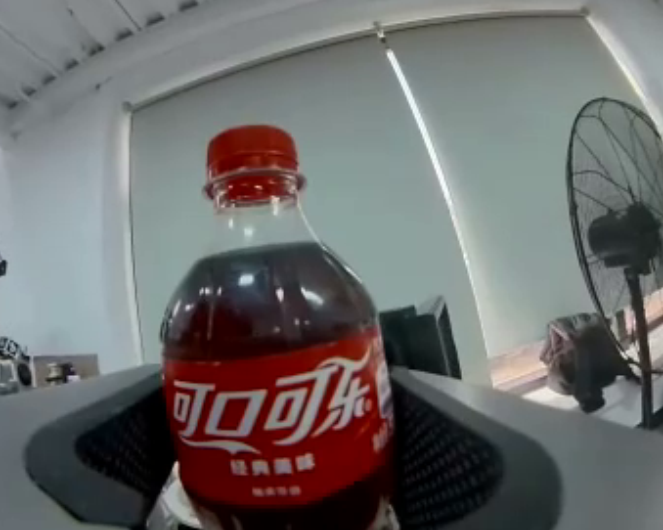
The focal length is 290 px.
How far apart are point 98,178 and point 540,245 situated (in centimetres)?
244.3

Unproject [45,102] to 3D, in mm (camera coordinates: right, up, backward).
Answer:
(-2042, 1122, -1342)

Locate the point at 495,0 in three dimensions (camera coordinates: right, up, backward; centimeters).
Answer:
(113.9, 165.1, -137.2)

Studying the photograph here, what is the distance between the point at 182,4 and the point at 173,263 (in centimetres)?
161.9

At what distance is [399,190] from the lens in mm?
1436

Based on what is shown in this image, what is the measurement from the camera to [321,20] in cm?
139.1

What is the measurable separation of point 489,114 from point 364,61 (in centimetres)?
78.4

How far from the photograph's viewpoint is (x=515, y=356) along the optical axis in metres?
1.384

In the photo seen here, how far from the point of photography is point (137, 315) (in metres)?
1.467

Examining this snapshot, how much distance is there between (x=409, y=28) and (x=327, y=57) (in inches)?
23.06

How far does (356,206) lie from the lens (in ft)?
4.735

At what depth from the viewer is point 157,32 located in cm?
130.9

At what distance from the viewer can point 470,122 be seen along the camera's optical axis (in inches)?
56.96

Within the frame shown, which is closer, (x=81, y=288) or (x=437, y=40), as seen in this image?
(x=81, y=288)

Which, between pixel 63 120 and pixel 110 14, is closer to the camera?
pixel 110 14

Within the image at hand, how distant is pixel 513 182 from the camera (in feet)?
4.621
